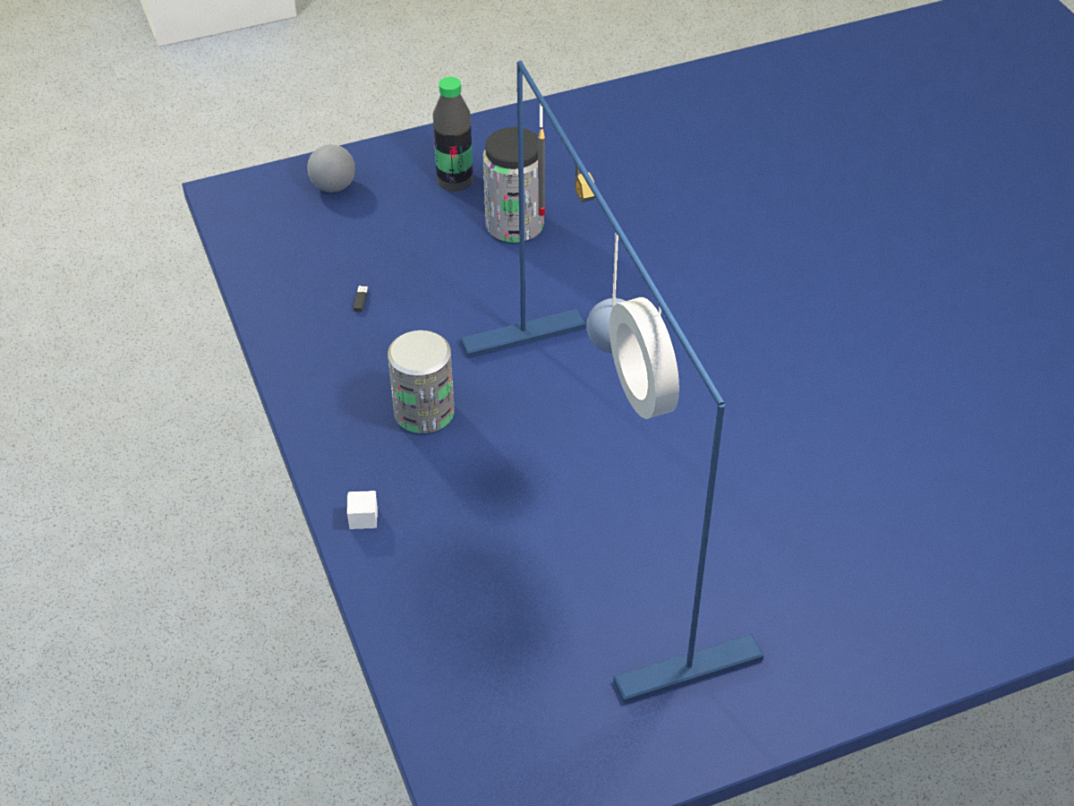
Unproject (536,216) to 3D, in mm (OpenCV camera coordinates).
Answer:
(-1, -252, 2096)

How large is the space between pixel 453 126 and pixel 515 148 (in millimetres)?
124

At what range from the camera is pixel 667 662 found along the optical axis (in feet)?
5.403

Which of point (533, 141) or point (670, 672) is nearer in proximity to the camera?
point (670, 672)

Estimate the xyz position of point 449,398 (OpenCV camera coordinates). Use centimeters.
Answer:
(-10.5, -0.6, 186.4)

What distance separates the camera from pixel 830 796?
2473mm

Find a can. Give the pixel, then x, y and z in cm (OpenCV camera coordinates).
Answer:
(421, 381), at (-13.4, -2.5, 181.3)

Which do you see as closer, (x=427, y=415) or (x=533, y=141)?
(x=427, y=415)

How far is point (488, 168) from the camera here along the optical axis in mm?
2041

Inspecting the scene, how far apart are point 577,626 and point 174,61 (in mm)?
2584

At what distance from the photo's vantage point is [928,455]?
1.858m

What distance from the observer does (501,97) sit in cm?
373.4

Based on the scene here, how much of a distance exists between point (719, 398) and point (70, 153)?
2629mm

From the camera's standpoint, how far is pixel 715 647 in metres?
1.659

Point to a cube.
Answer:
(362, 510)

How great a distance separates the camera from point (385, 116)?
3.683 m

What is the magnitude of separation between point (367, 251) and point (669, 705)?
0.802m

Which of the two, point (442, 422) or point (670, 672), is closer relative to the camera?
point (670, 672)

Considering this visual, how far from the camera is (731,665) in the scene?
164.6 cm
